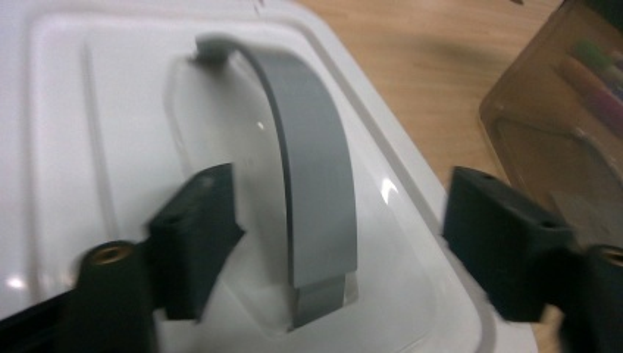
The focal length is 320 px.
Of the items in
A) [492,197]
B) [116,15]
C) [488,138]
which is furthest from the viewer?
[488,138]

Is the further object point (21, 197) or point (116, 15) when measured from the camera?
point (116, 15)

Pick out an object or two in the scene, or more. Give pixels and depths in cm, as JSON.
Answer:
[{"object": "grey handle", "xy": [313, 183], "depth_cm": 8.8}]

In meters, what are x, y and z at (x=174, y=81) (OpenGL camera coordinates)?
(-0.067, 0.047, -0.156)

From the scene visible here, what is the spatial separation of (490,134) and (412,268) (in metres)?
0.129

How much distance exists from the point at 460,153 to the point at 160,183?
0.165 metres

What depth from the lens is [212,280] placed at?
0.078 meters

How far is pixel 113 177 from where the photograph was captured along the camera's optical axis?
11.9 cm

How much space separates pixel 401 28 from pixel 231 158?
0.675ft

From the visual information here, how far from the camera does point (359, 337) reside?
4.47 inches

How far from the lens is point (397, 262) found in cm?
13.6

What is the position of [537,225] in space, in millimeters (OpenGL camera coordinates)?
(49, -11, -69)

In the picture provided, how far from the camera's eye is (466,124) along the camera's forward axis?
21.4 centimetres

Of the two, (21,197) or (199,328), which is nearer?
(199,328)

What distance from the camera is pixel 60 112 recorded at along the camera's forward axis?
0.420 ft

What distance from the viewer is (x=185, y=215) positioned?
0.069 metres

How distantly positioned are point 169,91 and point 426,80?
0.174 metres

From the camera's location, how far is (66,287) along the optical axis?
9.6 centimetres
